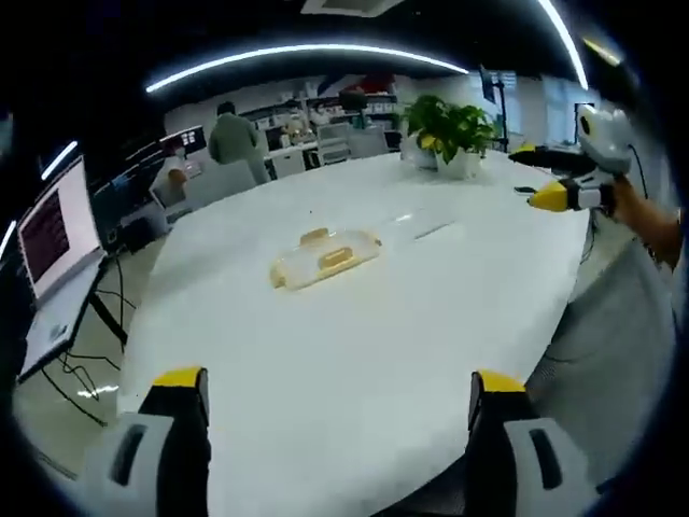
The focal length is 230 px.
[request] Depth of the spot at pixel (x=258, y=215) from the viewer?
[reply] About 665 millimetres.
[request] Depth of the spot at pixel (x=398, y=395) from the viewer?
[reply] About 196 millimetres.
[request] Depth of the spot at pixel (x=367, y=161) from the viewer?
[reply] About 1149 millimetres.
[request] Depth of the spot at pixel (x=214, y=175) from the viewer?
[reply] About 1161 millimetres.
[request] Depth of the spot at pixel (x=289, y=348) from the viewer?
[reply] About 262 millimetres.
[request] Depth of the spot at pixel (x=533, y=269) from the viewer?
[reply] About 300 millimetres.
